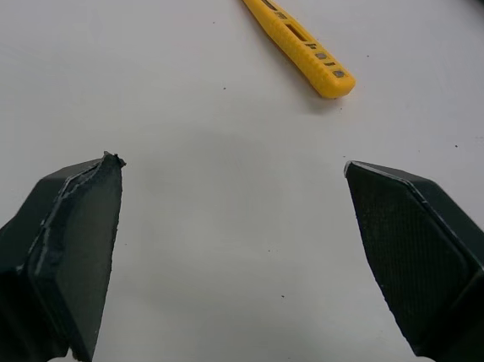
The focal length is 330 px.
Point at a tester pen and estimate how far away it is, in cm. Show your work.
Pixel: (298, 44)
Opposite edges: (280, 51), (303, 27)
Apparent size = √((303 - 280)² + (51 - 27)²) = 33 px
Actual size ≈ 1.8 cm
Distance = focal length · actual size / apparent size = 330 · 1.8 / 33 = 18.0 cm
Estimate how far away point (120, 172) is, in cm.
10.0
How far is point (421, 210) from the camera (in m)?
0.066
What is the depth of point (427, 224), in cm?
6.4
